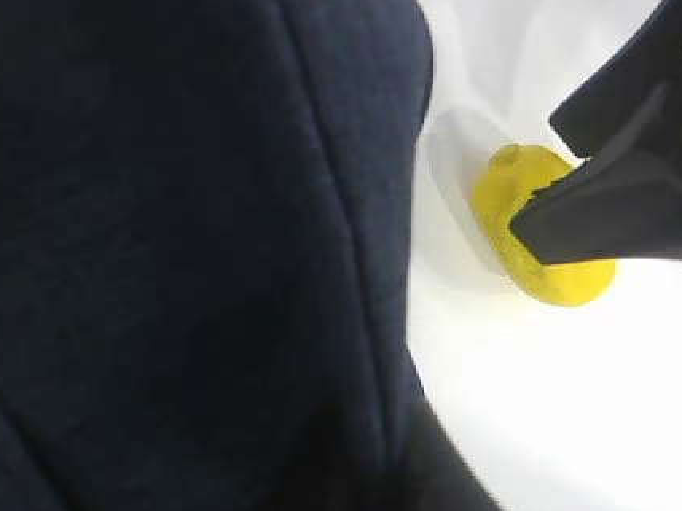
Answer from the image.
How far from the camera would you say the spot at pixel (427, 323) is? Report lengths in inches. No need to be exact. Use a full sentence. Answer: Measured from the camera, the spot at pixel (427, 323) is 12 in away.
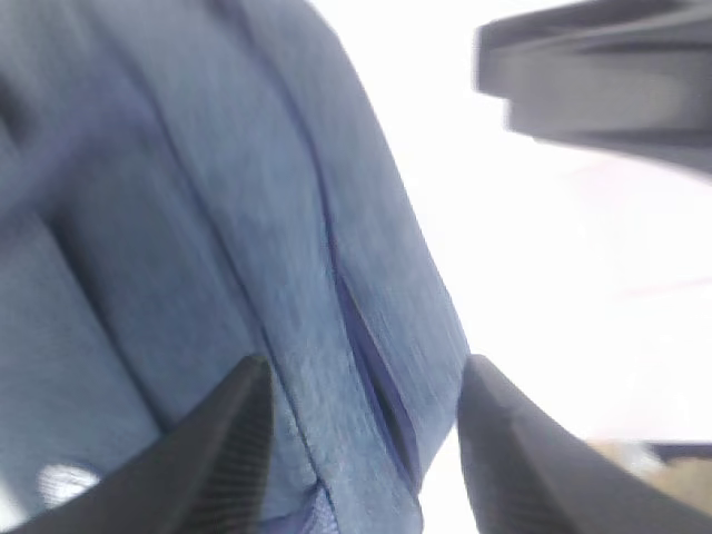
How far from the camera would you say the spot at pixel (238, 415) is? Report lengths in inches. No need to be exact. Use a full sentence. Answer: Measured from the camera, the spot at pixel (238, 415) is 4 in away.
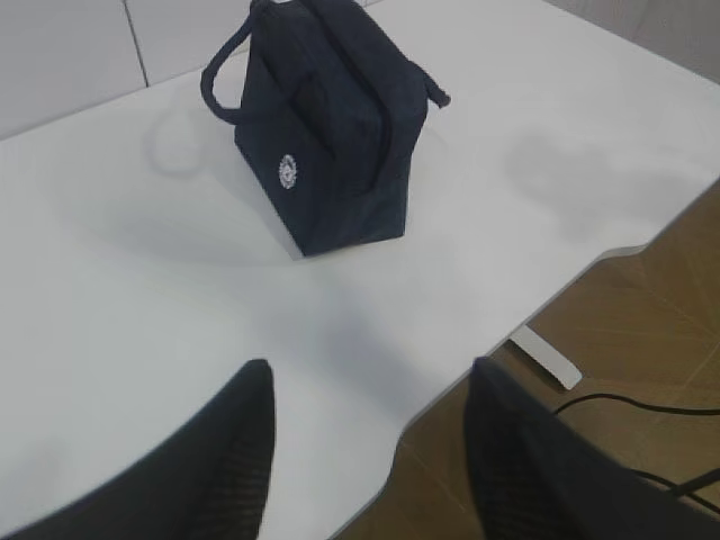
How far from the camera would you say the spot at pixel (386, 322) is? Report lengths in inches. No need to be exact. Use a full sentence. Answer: Measured from the camera, the spot at pixel (386, 322) is 21 in away.
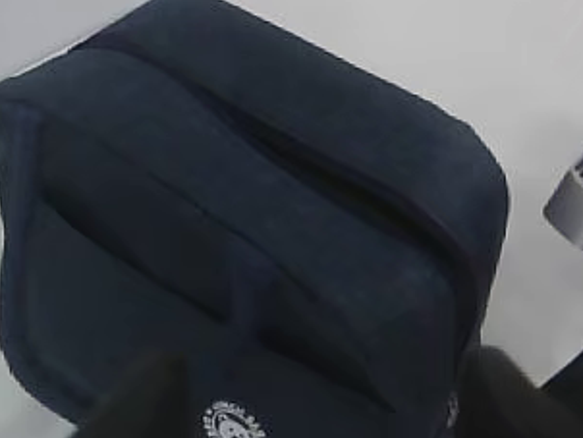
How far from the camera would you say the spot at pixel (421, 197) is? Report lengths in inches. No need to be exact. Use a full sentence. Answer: Measured from the camera, the spot at pixel (421, 197) is 13 in away.
